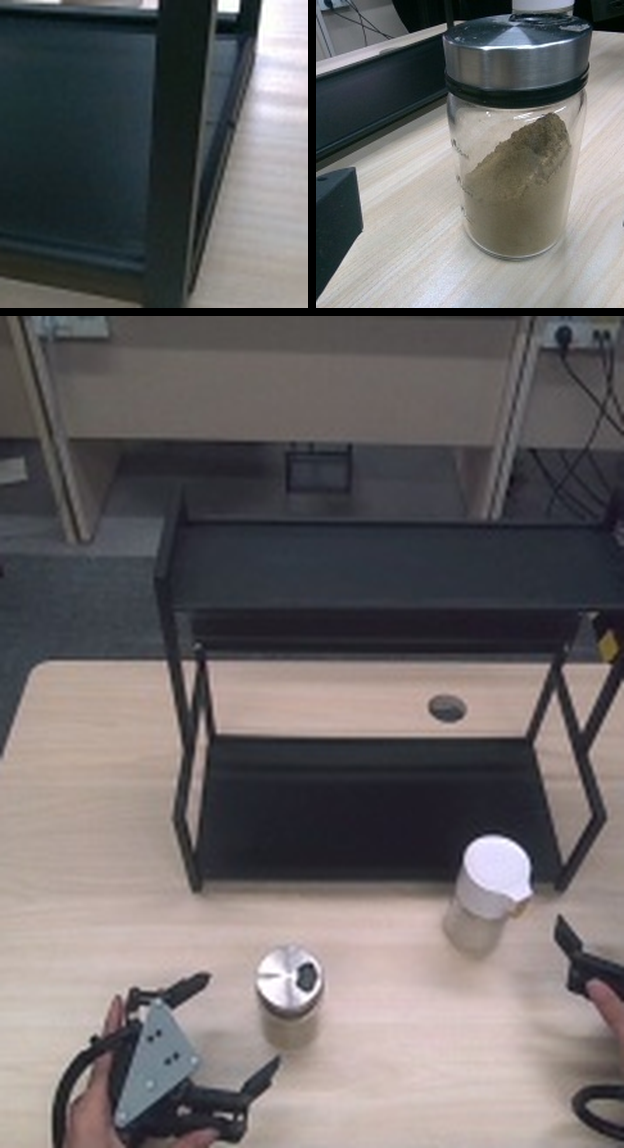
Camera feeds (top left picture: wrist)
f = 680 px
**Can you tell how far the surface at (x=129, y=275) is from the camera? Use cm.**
Looks like 21.1 centimeters.

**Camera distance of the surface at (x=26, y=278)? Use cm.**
That's 23.5 centimeters.

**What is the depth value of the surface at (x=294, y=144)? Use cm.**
Roughly 33.1 centimeters from the viewpoint.

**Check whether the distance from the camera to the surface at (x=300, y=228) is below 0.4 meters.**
Yes

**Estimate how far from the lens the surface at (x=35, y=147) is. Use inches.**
It's 11.4 inches away.

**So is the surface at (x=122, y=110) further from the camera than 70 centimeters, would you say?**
No

